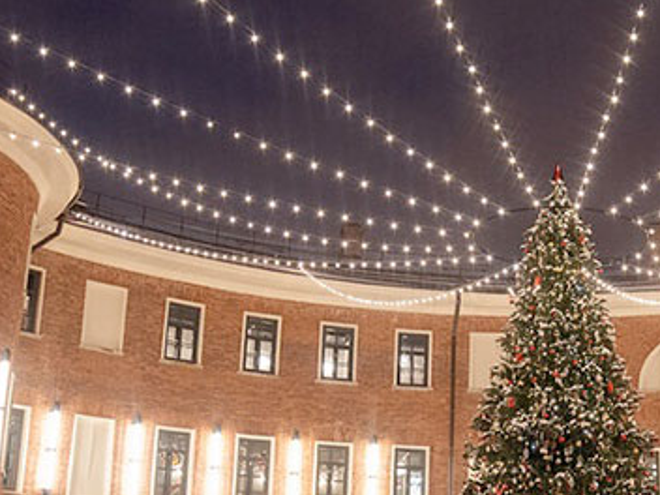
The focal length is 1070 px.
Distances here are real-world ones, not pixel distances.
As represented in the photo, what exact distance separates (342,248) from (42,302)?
7346mm

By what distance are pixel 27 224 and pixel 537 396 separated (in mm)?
11831

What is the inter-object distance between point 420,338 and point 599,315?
13.9 metres

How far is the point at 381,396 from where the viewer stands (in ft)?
88.5

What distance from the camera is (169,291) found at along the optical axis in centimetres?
2639

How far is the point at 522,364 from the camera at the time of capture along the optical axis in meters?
13.8

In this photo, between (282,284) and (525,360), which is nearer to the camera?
(525,360)

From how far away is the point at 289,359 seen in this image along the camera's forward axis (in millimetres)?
26907

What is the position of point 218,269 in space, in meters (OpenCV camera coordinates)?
(-2.59, 0.56, 26.77)

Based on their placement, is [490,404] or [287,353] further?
[287,353]

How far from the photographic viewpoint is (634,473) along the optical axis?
43.1 ft

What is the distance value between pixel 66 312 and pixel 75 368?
1261mm

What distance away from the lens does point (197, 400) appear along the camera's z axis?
2594cm

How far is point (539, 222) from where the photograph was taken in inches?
581

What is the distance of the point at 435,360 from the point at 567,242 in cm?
1337

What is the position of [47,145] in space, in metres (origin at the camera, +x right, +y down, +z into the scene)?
(-4.98, -1.78, 20.98)

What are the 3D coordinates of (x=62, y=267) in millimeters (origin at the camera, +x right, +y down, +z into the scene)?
(-5783, 508, 25319)

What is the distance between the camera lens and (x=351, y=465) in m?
26.3

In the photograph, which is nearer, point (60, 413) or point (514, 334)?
point (514, 334)

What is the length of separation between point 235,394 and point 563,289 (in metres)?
13.6

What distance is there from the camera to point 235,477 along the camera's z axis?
84.3 feet
